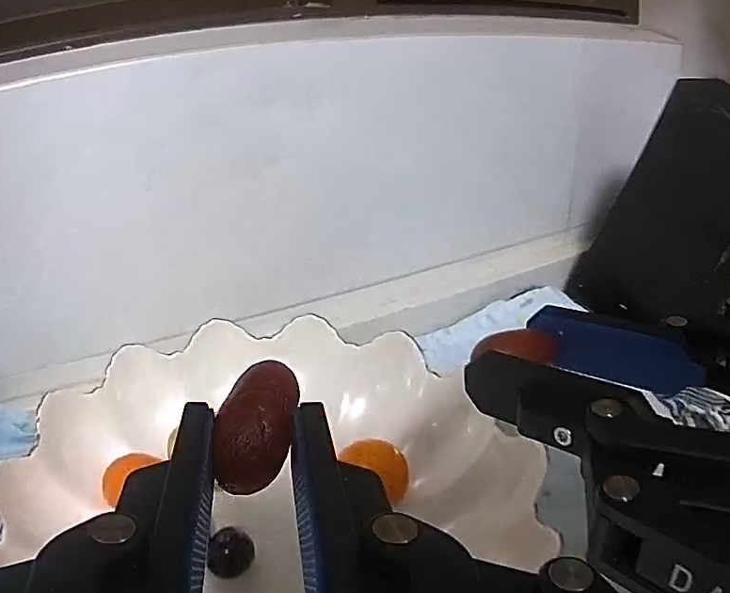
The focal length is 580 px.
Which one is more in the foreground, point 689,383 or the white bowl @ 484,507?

Point 689,383.

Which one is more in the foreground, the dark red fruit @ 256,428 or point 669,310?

The dark red fruit @ 256,428.

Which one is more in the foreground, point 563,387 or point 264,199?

Point 563,387.

